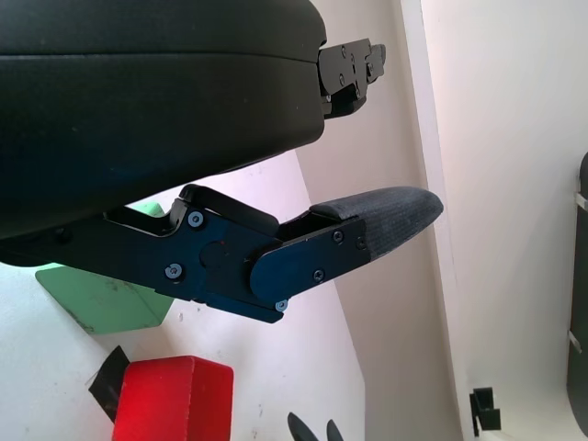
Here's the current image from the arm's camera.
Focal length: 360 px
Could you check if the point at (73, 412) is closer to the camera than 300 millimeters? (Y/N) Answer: Y
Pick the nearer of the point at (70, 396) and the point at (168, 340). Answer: the point at (70, 396)
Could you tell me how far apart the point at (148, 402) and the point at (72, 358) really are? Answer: roughly 46 millimeters
